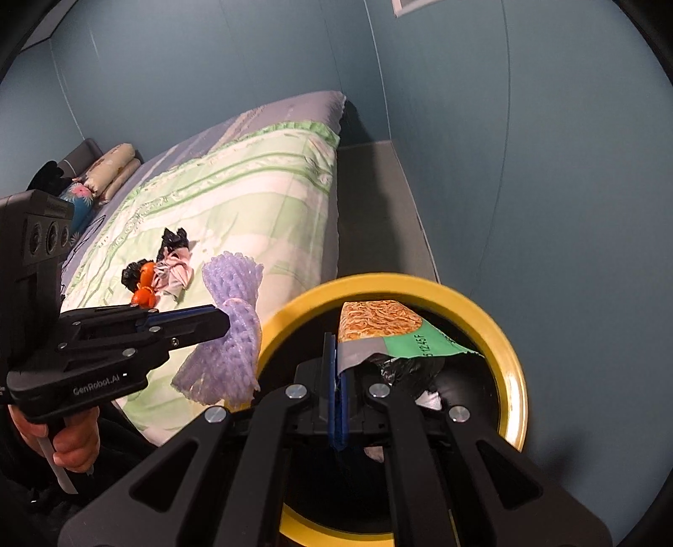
**Does the camera see the point at [266, 377] from a shorter distance than the point at [365, 56]? Return a boolean.**
true

**Checking: how far is the point at [403, 131] from my camera right now?**
1097 mm

**Checking: how far is the point at [493, 127] from my camera right now?**
286 mm

**Calculate the distance from the point at [209, 357] to the point at [123, 365].**
63 mm

**From where the camera sits, does the point at [209, 357] lie nearer than the point at [550, 224]? Return a boolean.**
true

**Say the depth of the point at [123, 365].**
78 mm

**I want to know how far the point at [266, 377] is from the point at [493, 127].**
448 mm

**Please determine how far apart the point at [550, 224] and the point at [365, 56] are.**
1625 mm

